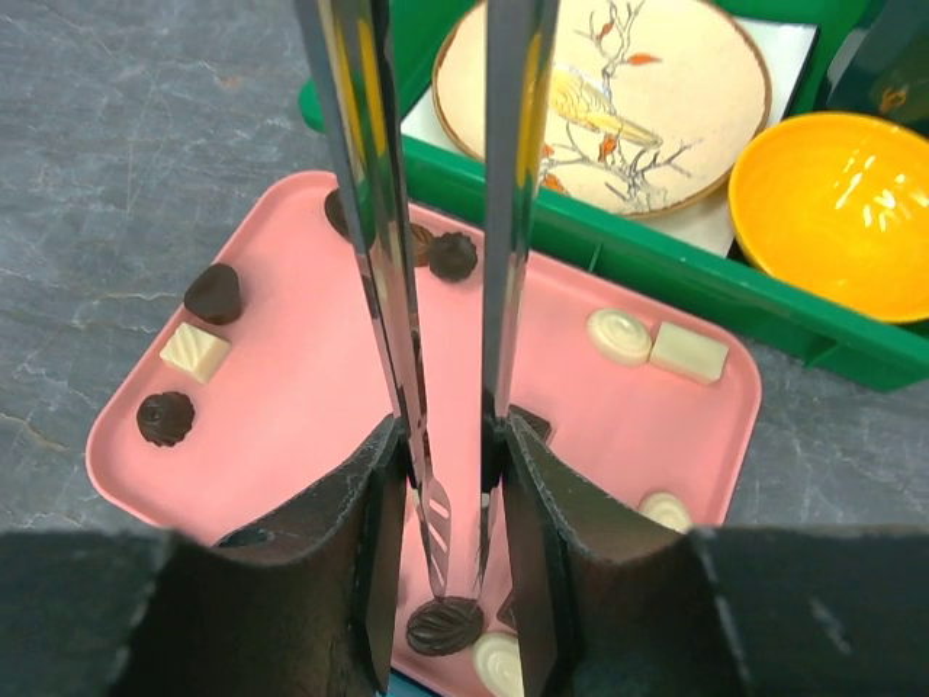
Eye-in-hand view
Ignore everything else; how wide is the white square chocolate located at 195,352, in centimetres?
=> I'd estimate 3.0 cm.
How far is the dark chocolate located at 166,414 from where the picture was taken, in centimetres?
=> 29.1 cm.
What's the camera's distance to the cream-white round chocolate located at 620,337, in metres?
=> I'd say 0.301 m.
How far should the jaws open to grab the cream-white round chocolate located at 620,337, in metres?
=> Close to 0.036 m.
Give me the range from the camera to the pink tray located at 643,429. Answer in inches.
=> Around 11.6 in.
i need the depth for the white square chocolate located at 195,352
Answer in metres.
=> Somewhere near 0.304 m.
